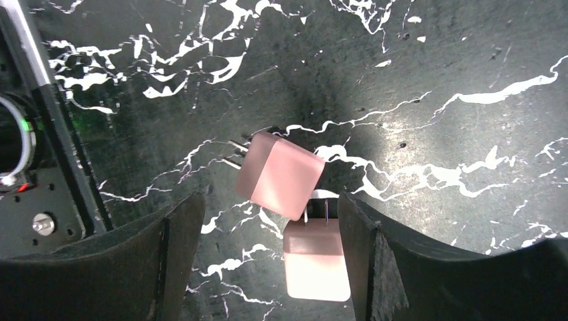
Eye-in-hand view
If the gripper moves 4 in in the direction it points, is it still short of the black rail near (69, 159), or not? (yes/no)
no

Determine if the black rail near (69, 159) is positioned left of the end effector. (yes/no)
yes

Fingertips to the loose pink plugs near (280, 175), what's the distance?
Looks like 0.022 m.

